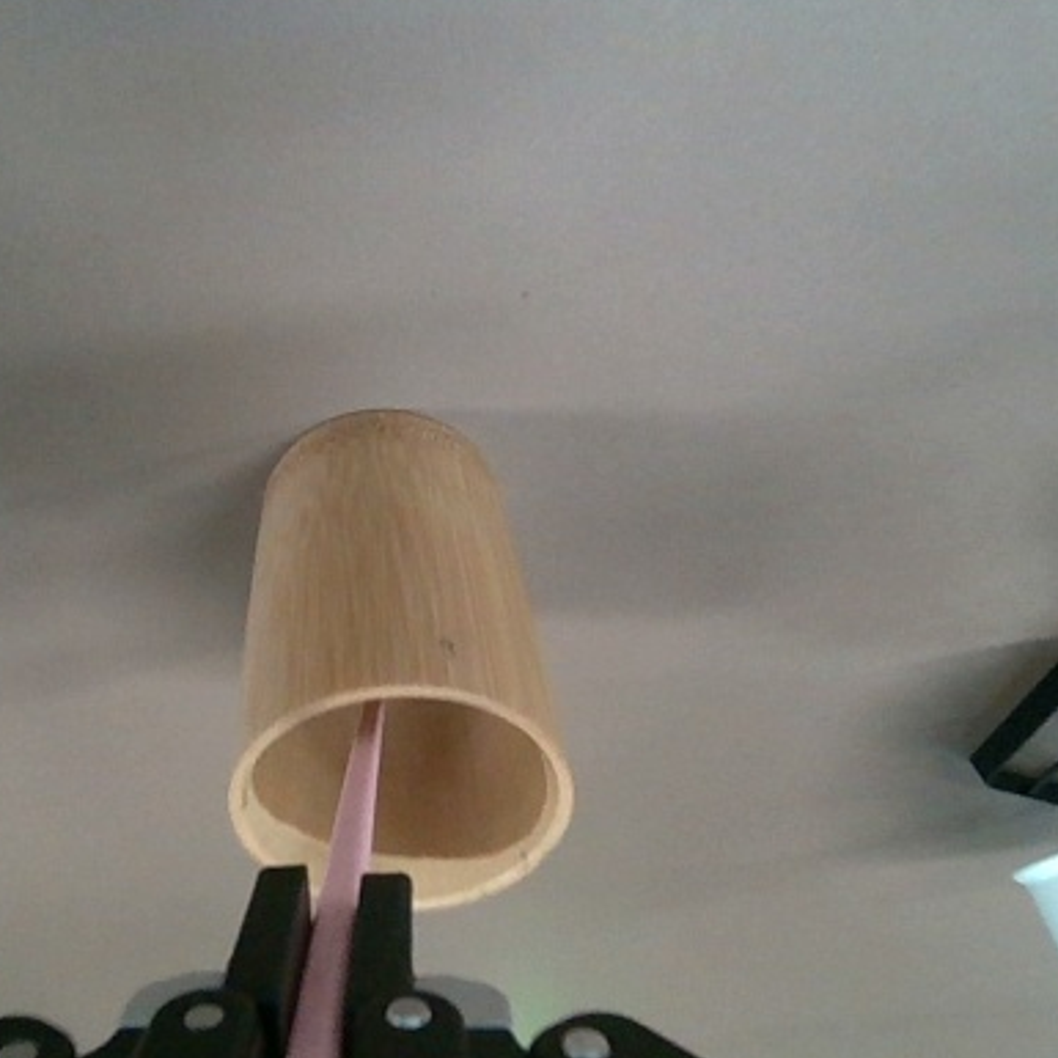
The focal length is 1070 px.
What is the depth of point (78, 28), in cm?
26.6
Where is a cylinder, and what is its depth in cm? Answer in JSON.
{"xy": [388, 592], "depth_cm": 25.5}
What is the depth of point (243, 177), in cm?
28.9
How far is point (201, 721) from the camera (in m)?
0.41
